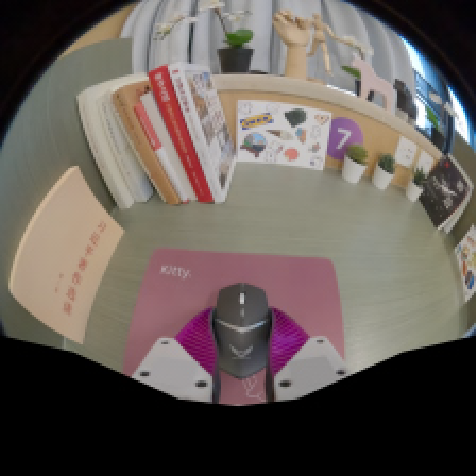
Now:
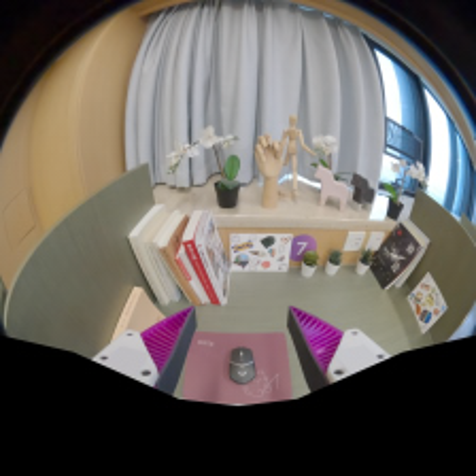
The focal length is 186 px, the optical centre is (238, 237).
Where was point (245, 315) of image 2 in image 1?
[257, 221]
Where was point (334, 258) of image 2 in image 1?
[387, 163]
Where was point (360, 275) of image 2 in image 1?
[411, 201]
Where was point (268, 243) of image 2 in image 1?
[296, 119]
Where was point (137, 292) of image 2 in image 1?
[68, 173]
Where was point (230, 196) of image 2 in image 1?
[239, 58]
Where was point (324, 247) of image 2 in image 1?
[371, 147]
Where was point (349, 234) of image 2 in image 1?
[401, 140]
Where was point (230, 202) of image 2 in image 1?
[239, 68]
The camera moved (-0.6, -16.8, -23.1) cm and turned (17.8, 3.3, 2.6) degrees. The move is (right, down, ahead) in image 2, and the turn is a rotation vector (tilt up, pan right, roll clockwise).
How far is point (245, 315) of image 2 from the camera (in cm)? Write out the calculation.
Same point in image 1: (257, 221)
Lens distortion: too large to triangulate
Depth by eye ≈ 52.4 cm
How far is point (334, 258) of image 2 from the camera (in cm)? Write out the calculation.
Same point in image 1: (387, 163)
Lens distortion: too large to triangulate
Depth by eye ≈ 62.1 cm
